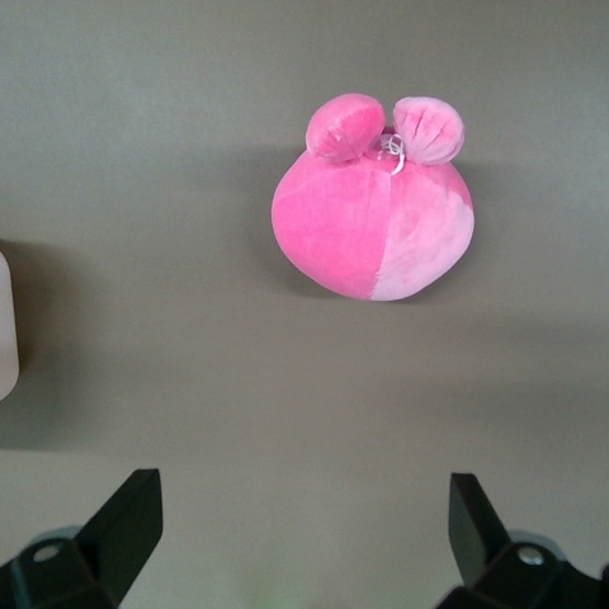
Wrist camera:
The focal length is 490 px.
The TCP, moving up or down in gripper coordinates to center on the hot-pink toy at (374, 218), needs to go 10.2 cm up.
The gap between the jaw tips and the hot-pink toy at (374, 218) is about 25.9 cm.
